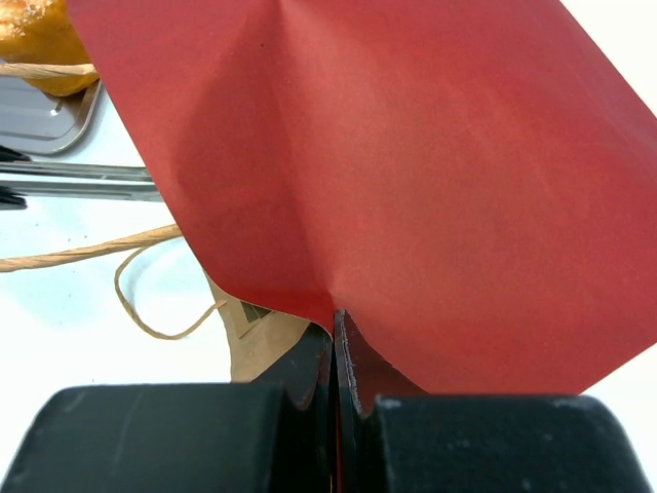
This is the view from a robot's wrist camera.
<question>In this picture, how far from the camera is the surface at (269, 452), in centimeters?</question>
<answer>About 3.4 centimeters.</answer>
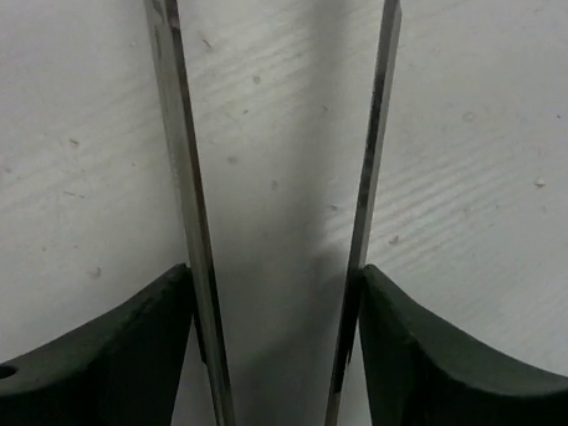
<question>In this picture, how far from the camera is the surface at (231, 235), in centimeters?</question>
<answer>About 15.6 centimeters.</answer>
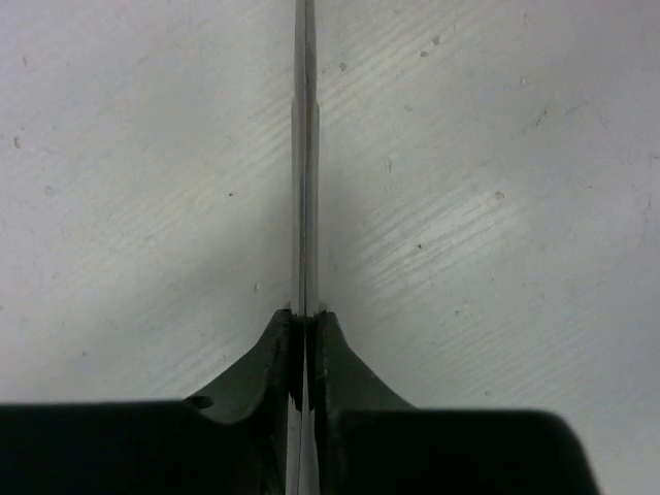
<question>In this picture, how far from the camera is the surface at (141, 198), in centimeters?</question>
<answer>About 14.1 centimeters.</answer>
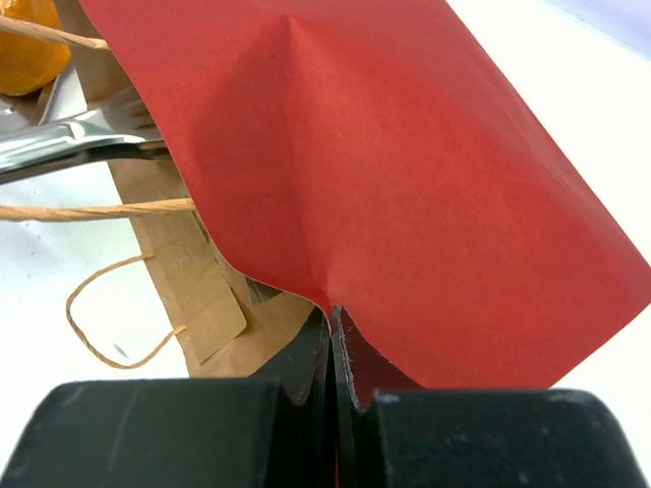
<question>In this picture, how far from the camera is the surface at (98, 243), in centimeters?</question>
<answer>About 36.1 centimeters.</answer>
